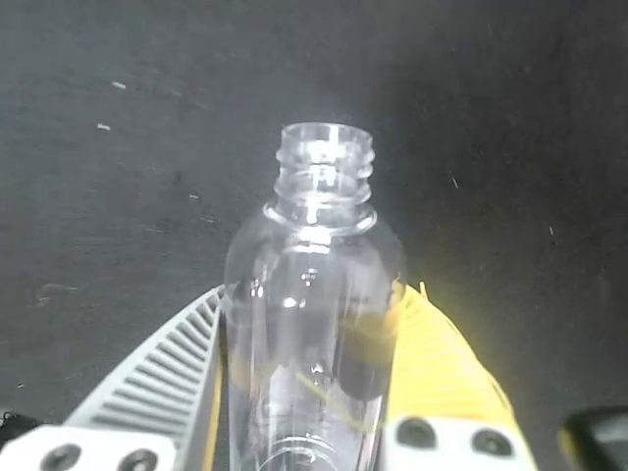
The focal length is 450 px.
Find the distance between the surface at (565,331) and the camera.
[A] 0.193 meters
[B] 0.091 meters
A
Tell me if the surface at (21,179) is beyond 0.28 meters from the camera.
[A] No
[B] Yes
A
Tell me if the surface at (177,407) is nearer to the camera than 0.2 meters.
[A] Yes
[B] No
A
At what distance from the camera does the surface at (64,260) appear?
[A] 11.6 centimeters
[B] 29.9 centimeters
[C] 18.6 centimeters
C
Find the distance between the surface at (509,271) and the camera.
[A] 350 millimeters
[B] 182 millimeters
B
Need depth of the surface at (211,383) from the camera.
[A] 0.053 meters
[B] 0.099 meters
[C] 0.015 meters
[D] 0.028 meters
B
